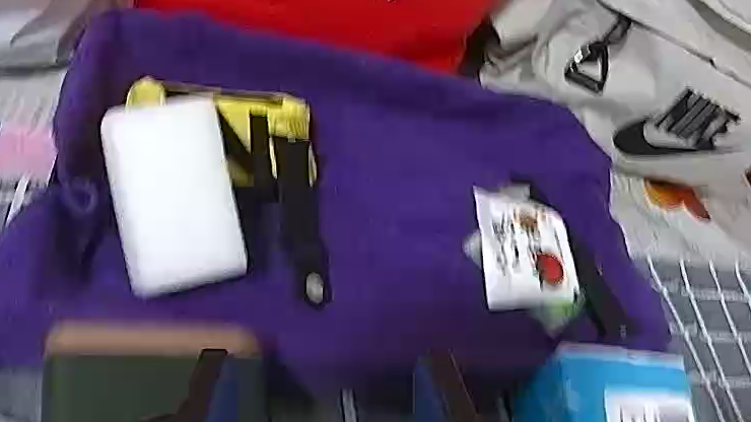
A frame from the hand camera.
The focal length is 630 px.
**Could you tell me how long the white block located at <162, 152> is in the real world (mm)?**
Roughly 79 mm.

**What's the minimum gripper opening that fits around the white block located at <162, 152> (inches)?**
Maybe 2.0 in.

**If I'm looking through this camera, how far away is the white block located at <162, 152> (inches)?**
Around 10.1 in.

